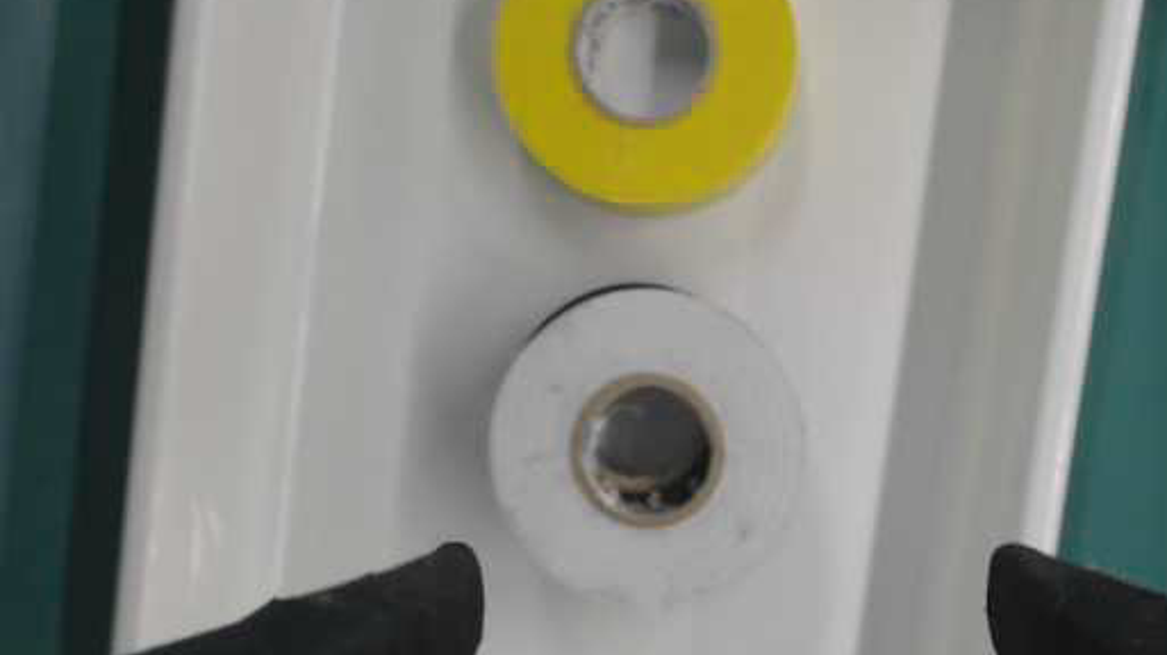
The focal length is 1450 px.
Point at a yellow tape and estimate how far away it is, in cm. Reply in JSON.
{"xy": [685, 160], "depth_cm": 35.6}
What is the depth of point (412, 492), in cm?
39.0
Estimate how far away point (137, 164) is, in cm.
38.9
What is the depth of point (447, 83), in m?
0.378
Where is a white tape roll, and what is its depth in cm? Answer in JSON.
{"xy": [644, 421], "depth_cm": 36.3}
